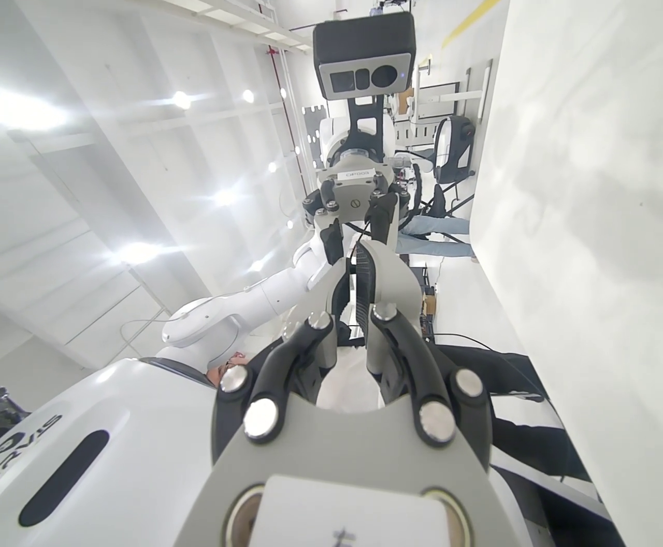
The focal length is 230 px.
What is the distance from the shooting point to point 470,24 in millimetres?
2660

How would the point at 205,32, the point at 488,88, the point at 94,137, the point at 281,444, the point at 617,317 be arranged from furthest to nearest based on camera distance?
the point at 205,32 > the point at 94,137 > the point at 488,88 > the point at 617,317 > the point at 281,444

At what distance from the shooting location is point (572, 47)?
0.190 metres

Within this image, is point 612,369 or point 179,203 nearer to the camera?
point 612,369

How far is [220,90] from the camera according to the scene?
4.507 meters

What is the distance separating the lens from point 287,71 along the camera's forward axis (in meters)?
5.428

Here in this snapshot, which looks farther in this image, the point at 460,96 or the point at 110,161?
the point at 110,161

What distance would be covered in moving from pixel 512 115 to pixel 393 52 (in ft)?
0.743

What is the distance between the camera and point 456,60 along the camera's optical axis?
10.752ft

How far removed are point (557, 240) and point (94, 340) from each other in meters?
5.269

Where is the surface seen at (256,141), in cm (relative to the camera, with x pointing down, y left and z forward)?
(-249.4, 207.5, 502.8)

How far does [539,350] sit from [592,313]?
3.25 inches

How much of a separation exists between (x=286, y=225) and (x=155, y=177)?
2713 millimetres

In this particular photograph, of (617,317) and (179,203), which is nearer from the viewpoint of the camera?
(617,317)

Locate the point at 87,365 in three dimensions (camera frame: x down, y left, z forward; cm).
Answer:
(160.3, 384.9, 336.0)

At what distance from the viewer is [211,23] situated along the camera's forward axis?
13.672 ft

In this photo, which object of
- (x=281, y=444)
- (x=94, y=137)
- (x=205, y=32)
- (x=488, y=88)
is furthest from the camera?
(x=205, y=32)

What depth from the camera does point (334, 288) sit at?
0.342 feet

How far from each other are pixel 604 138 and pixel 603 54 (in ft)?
0.194

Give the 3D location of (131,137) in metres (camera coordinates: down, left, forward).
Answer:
(-1.720, 3.192, 3.347)

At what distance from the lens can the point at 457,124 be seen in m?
2.463

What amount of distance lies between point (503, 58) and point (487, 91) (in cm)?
251.3

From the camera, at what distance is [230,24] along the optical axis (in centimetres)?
445.1
